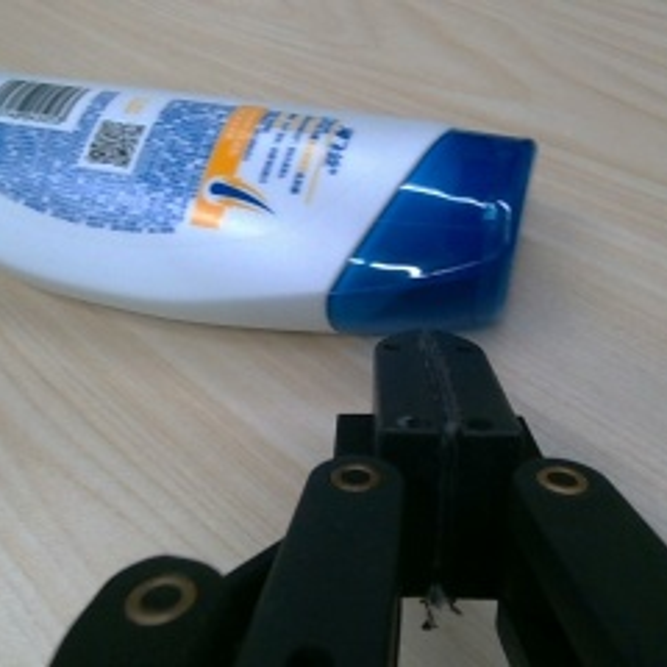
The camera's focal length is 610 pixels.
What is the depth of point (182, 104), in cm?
14.9
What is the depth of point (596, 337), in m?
0.146
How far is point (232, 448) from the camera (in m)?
0.142
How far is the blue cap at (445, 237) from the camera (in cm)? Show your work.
Actual size ≈ 2.9 cm
Edges: (377, 224), (513, 251)
Apparent size = sqrt((513 - 377)^2 + (251 - 224)^2) = 139 px
Depth = focal length * actual size / apparent size = 610 * 2.9 / 139 = 12.7 cm
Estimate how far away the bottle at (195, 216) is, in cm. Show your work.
Actual size ≈ 5.4 cm
Edges: (183, 317), (209, 99)
Apparent size = sqrt((209 - 183)^2 + (317 - 99)^2) = 220 px
Depth = focal length * actual size / apparent size = 610 * 5.4 / 220 = 15.0 cm
